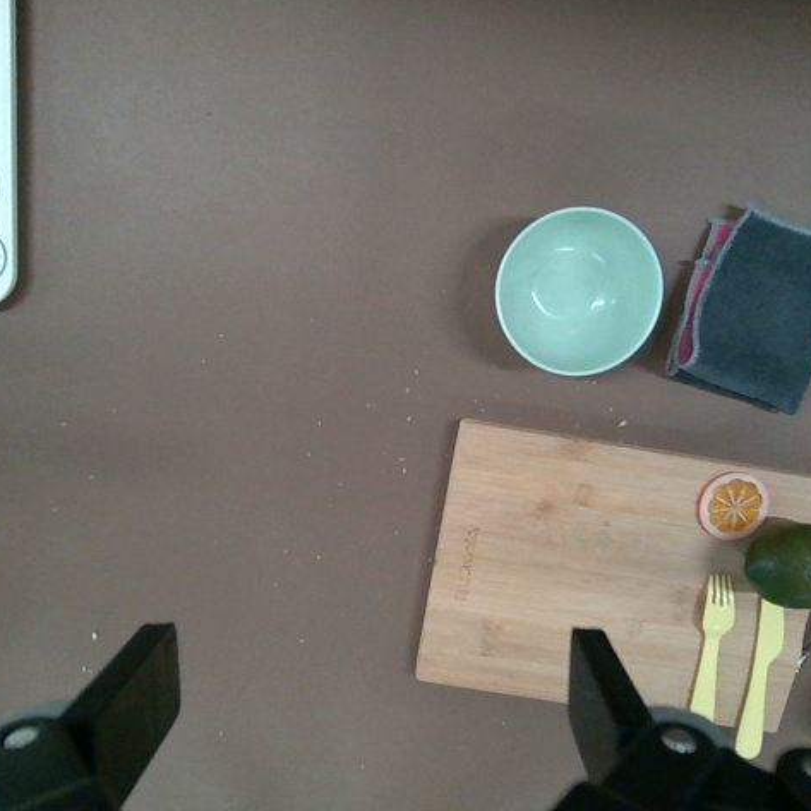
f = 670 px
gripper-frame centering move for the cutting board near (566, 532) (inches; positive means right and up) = [5.2, -3.6]
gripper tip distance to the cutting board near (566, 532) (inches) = 16.1
